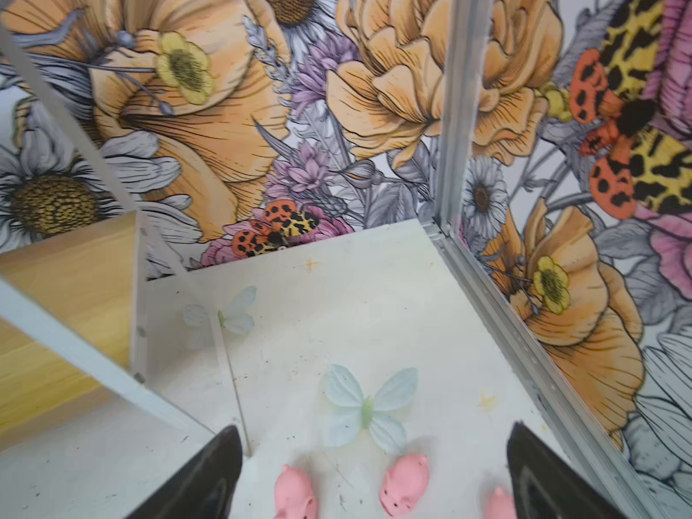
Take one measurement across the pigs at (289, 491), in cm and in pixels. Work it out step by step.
Real span ~ 3.3 cm
Edge pixels: (274, 491), (313, 491)
Apparent span = 313 - 274 = 39 px
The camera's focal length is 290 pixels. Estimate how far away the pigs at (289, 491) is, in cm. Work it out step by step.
Distance from the camera = focal length * real span / apparent span = 290 * 3.3 / 39 = 24.5 cm
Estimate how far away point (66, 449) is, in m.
0.30
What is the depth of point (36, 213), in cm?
38.9
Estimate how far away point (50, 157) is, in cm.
35.6
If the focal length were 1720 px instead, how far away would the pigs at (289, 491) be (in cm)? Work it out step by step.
Distance from the camera = focal length * real span / apparent span = 1720 * 3.3 / 39 = 145.5 cm
